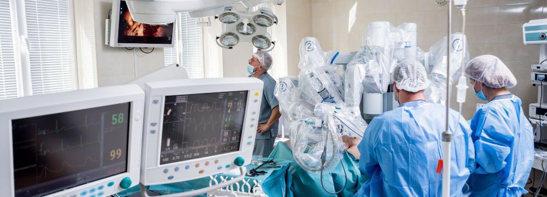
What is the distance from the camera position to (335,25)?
20.6ft

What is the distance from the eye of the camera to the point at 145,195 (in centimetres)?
163

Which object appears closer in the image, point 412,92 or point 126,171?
point 126,171

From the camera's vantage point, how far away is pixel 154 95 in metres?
1.47

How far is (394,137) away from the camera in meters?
2.12

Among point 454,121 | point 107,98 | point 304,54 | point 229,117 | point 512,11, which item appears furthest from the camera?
point 512,11

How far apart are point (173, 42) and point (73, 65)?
0.89 meters

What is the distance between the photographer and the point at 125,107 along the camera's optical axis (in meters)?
1.42

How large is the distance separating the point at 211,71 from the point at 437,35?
2.84m

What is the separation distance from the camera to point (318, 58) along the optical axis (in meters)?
3.12

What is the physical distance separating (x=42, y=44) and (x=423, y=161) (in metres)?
3.03

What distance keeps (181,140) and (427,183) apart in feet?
4.02

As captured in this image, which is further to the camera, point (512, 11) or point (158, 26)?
point (512, 11)

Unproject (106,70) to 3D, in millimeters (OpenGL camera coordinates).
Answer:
(-1406, 238, -3689)

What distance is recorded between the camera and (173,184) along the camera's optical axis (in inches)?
97.7

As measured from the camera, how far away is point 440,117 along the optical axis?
2131mm

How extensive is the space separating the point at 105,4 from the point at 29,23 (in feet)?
1.94

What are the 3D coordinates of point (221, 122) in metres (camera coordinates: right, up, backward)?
(-0.20, -0.09, -1.68)

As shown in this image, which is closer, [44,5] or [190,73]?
[44,5]

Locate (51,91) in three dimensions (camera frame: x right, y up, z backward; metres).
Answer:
(-1.82, 0.06, -3.60)

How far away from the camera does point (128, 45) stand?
3725 mm

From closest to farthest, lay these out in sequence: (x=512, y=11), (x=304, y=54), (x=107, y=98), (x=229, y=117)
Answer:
(x=107, y=98)
(x=229, y=117)
(x=304, y=54)
(x=512, y=11)

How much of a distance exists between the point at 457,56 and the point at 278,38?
3305 mm
